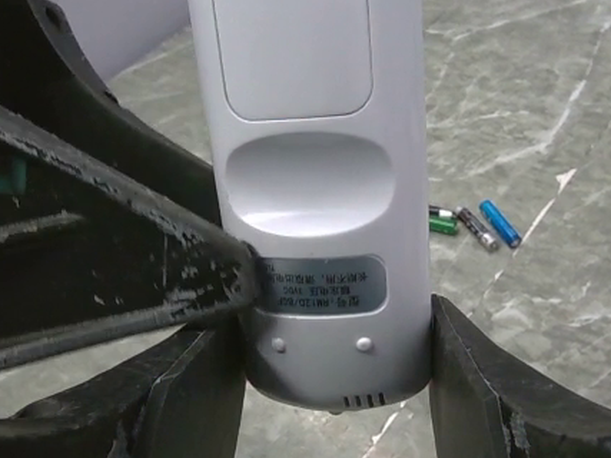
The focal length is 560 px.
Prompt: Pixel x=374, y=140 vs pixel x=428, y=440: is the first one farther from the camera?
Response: no

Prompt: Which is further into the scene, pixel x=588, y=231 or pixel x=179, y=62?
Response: Probably pixel x=179, y=62.

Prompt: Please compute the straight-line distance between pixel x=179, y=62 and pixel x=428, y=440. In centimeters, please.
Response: Somewhere around 51.1 centimetres.

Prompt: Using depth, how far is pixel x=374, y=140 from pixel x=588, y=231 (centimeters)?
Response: That's roughly 33.8 centimetres.

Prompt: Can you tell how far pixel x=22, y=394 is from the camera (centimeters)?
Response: Approximately 41.5 centimetres.

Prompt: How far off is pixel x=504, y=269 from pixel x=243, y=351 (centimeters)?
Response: It comes to 29.5 centimetres.

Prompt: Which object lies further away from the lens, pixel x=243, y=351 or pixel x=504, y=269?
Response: pixel x=504, y=269

